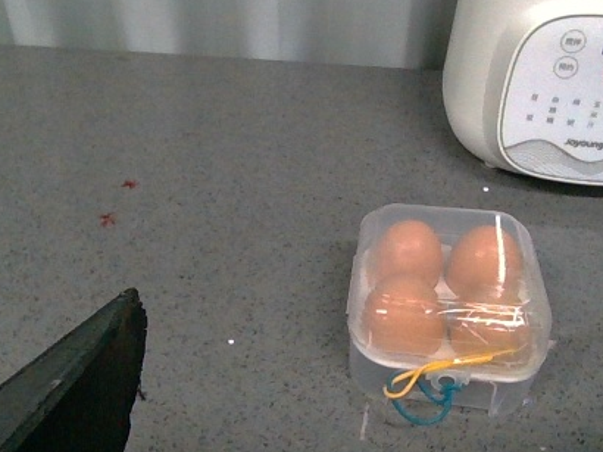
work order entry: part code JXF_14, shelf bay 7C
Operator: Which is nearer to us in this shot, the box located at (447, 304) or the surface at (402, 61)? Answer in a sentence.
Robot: Looking at the box located at (447, 304) and the surface at (402, 61), what sits nearer the lens is the box located at (447, 304).
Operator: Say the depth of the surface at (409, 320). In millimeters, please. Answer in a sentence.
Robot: Along the camera's viewing axis, the surface at (409, 320) is 287 mm out.
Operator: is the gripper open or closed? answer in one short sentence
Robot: it's hard to tell, since only one dark finger-like part is in view at the lower left.
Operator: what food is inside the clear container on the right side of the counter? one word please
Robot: eggs
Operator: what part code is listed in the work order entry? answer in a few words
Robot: part code JXF_14
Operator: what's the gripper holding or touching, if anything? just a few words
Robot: nothing that can be seen
